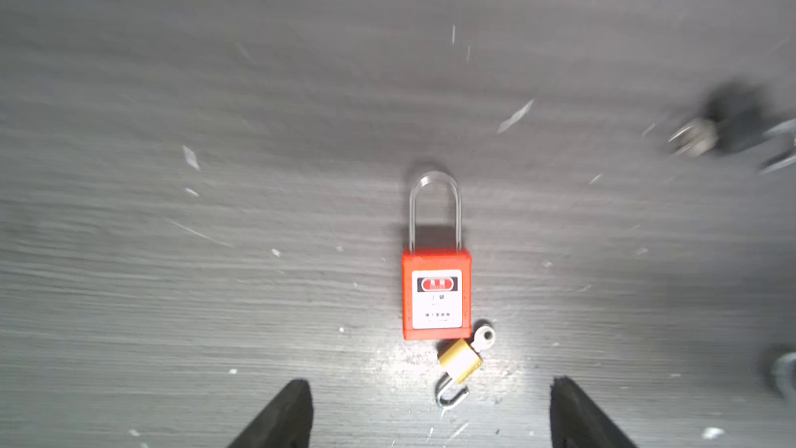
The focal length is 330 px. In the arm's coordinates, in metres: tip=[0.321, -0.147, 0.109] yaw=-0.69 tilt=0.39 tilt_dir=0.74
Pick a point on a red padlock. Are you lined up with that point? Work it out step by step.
Red padlock: at (436, 295)
Going straight down, the gripper lands at: (413, 297)
Gap right in the picture ≈ 0.012 m
Gap up in the picture ≈ 0.001 m
Picture right, in the arm's axes = (cos(yaw), sin(yaw)) = (cos(-0.69), sin(-0.69)) = (0.771, -0.637)
Picture up, in the arm's axes = (-sin(yaw), cos(yaw)) = (0.637, 0.771)
Move = gap right * picture right + gap up * picture up = 0.012 * (0.771, -0.637) + 0.001 * (0.637, 0.771) = (0.010, -0.007) m
Goal = tip + move = (0.321, -0.147) + (0.010, -0.007) = (0.331, -0.154) m
Distance to move = sqrt(0.010^2 + (-0.007)^2) = 0.012 m
Lined up (within 0.02 m)? 0.012 < 0.02, so yes
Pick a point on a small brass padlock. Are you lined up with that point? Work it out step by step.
Small brass padlock: at (459, 359)
Going straight down, the gripper lands at: (413, 297)
Gap right in the picture ≈ 0.027 m
Gap up in the picture ≈ -0.040 m
Picture right, in the arm's axes = (cos(yaw), sin(yaw)) = (cos(-0.69), sin(-0.69)) = (0.771, -0.637)
Picture up, in the arm's axes = (-sin(yaw), cos(yaw)) = (0.637, 0.771)
Move = gap right * picture right + gap up * picture up = 0.027 * (0.771, -0.637) + (-0.040) * (0.637, 0.771) = (-0.005, -0.048) m
Goal = tip + move = (0.321, -0.147) + (-0.005, -0.048) = (0.316, -0.195) m
Distance to move = sqrt((-0.005)^2 + (-0.048)^2) = 0.048 m
Lined up (within 0.02 m)? 0.048 >= 0.02, so no
